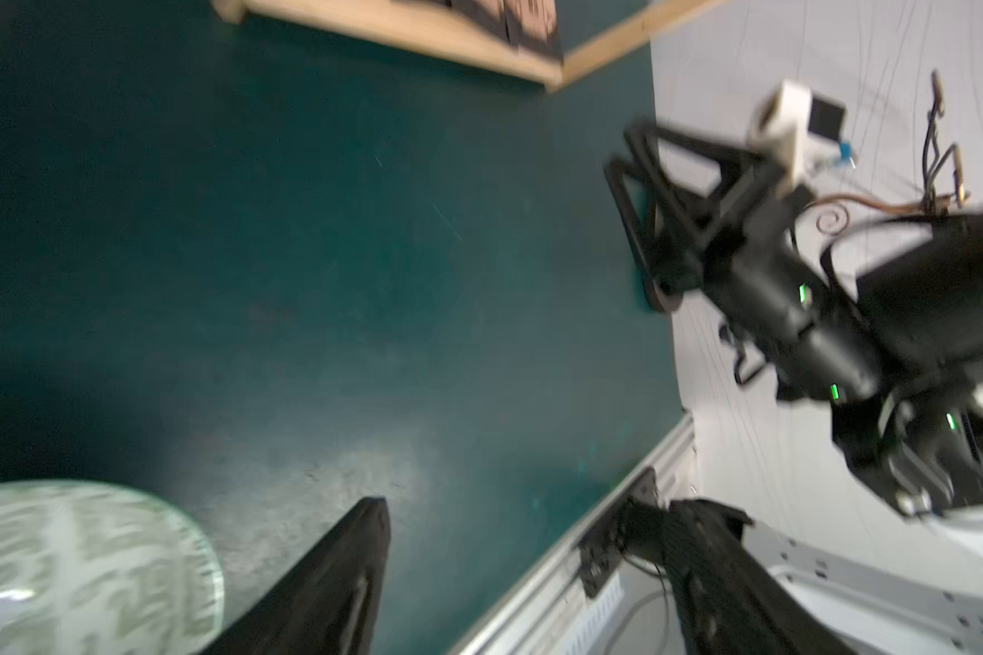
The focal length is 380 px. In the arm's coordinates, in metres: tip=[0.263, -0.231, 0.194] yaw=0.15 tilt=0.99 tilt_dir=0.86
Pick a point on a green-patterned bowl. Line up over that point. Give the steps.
Green-patterned bowl: at (86, 566)
Spot straight below the gripper: (286, 428)
Gap right in the picture ≈ -0.071 m
Gap up in the picture ≈ -0.039 m
Picture right, in the arm's axes = (cos(yaw), sin(yaw)) = (cos(0.15), sin(0.15)) = (0.989, 0.149)
Picture up, in the arm's axes = (-sin(yaw), cos(yaw)) = (-0.149, 0.989)
Move = gap right × picture right + gap up × picture up = -0.071 × (0.989, 0.149) + (-0.039) × (-0.149, 0.989) = (-0.064, -0.049) m
Goal = tip + move = (0.263, -0.231) + (-0.064, -0.049) = (0.199, -0.280) m
Length of the move = √((-0.064)² + (-0.049)²) = 0.081 m
Lined up already (within 0.02 m)? 0.081 ≥ 0.02, so no
